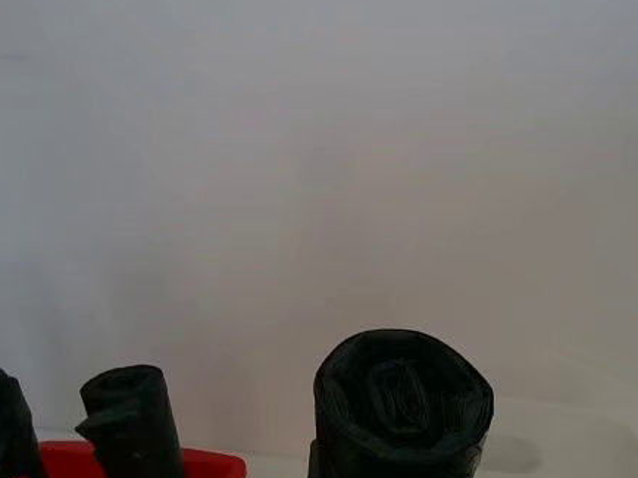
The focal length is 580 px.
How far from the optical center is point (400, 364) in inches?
5.40

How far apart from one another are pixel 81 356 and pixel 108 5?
0.31m

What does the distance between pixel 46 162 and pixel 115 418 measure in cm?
25.9

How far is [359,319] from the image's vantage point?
0.46 metres

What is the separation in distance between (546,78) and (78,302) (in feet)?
1.41

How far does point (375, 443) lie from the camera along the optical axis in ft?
0.36

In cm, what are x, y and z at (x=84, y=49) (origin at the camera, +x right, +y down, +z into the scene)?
(-17.6, -14.3, 46.2)

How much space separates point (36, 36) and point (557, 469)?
1.640 ft

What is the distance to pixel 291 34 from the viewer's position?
0.41m

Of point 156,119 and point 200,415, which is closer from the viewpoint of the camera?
point 156,119

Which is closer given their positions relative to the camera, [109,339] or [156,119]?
[156,119]

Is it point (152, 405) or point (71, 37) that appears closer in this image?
point (152, 405)

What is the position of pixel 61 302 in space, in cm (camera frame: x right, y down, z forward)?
(-23.3, 5.8, 54.2)

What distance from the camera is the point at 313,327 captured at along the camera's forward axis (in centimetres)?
47.7

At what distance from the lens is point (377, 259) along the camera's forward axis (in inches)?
17.47

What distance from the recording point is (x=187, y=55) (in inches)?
17.33

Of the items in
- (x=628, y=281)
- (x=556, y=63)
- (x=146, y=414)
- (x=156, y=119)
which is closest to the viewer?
(x=146, y=414)

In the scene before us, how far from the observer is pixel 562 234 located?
0.40 m

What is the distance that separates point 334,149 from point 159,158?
0.14 m

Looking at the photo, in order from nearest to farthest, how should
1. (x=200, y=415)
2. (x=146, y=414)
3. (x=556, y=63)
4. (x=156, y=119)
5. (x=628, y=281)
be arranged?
(x=146, y=414) → (x=556, y=63) → (x=628, y=281) → (x=156, y=119) → (x=200, y=415)

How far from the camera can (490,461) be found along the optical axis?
0.39 meters

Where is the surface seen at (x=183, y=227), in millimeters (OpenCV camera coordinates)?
(-110, -9, 484)

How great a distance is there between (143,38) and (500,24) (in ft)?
0.84
